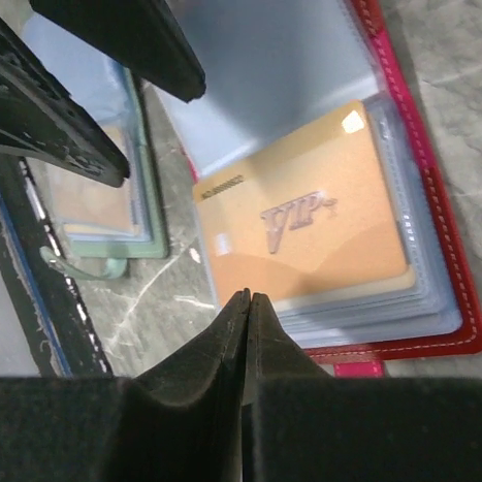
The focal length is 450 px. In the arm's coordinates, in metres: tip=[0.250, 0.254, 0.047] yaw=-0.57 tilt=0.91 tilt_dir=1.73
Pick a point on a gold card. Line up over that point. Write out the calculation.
Gold card: at (299, 227)
Spot straight below the gripper: (283, 288)
Offset right in the image ≈ 0.006 m
Offset up in the image ≈ 0.023 m
Image right, in the arm's axes = (cos(yaw), sin(yaw)) = (cos(-0.57), sin(-0.57)) = (0.842, -0.540)
Image up, in the arm's axes = (-sin(yaw), cos(yaw)) = (0.540, 0.842)
Move = offset right × image right + offset up × image up = 0.006 × (0.842, -0.540) + 0.023 × (0.540, 0.842) = (0.017, 0.016) m
New position = tip + move = (0.250, 0.254) + (0.017, 0.016) = (0.267, 0.270) m
Distance to move = √(0.017² + 0.016²) = 0.023 m
Lined up to begin with (within 0.02 m)? 0.023 ≥ 0.02, so no
